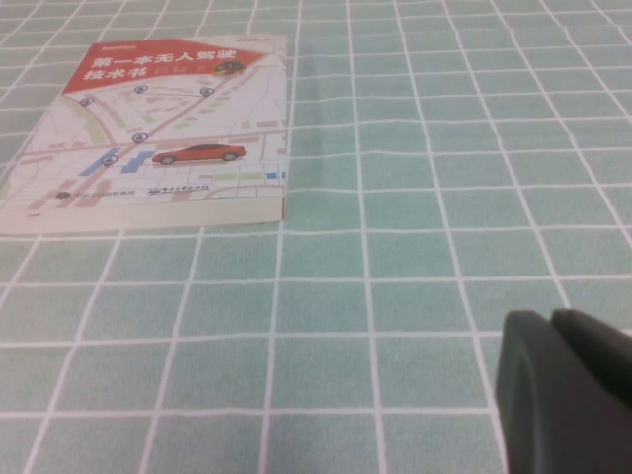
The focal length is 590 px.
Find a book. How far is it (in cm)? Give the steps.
Position in the image: (163, 133)
Opposite edges: (30, 139), (285, 127)
Apparent size = sqrt((285 - 30)^2 + (139 - 127)^2) = 255 px
Actual size ≈ 18.5 cm
Depth = focal length * actual size / apparent size = 590 * 18.5 / 255 = 42.8 cm
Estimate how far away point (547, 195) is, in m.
0.364
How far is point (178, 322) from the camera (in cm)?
29.5
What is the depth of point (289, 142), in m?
0.419
